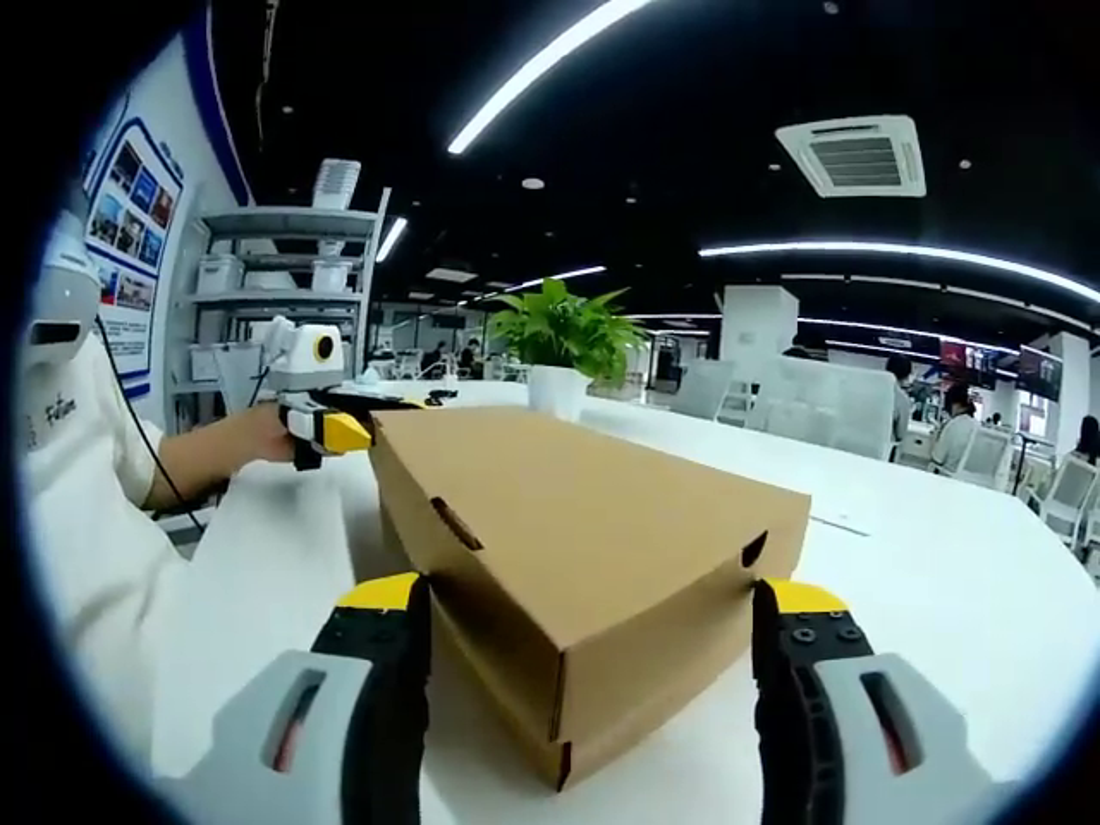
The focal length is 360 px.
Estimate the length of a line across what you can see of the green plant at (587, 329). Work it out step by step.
Actual size: about 33.8 cm
Opposite edges: (506, 309), (639, 343)
Apparent size = sqrt((639 - 506)^2 + (343 - 309)^2) = 137 px
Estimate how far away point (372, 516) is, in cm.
28.1
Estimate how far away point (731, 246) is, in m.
3.627
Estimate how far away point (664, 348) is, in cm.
537.1
